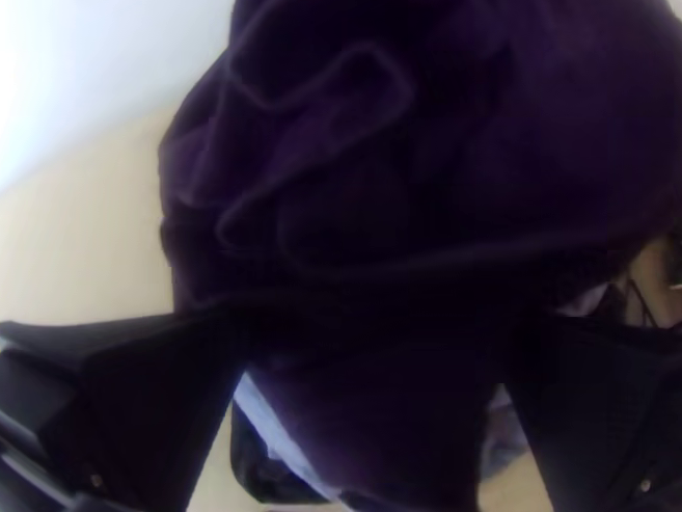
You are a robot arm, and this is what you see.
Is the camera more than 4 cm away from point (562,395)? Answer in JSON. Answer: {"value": true}
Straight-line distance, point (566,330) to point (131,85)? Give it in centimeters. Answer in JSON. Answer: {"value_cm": 52.9}
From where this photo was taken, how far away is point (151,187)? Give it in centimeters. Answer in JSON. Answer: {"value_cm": 27.1}
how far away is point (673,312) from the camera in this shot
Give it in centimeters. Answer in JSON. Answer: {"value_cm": 85.8}
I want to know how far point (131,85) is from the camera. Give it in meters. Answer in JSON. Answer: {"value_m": 0.387}
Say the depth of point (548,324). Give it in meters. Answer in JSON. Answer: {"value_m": 0.071}
